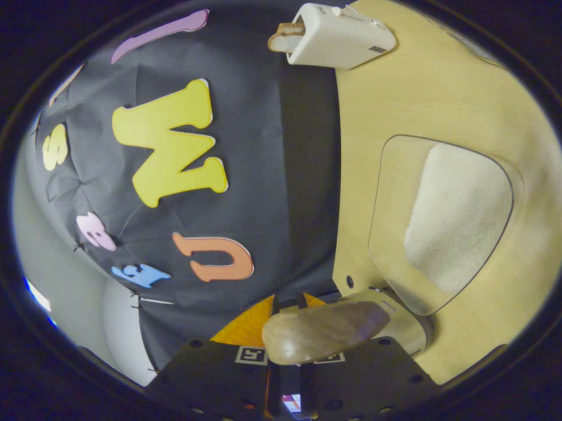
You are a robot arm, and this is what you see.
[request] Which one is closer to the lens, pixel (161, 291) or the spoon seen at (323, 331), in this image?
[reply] The spoon seen at (323, 331).
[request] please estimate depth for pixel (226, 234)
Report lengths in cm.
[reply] 63.2 centimetres.
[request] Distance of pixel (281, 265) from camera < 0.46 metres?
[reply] No.
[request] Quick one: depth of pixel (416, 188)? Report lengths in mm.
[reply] 302 millimetres.
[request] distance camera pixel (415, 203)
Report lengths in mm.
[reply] 296 millimetres.
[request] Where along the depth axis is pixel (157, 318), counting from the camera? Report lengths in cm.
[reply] 75.8 centimetres.
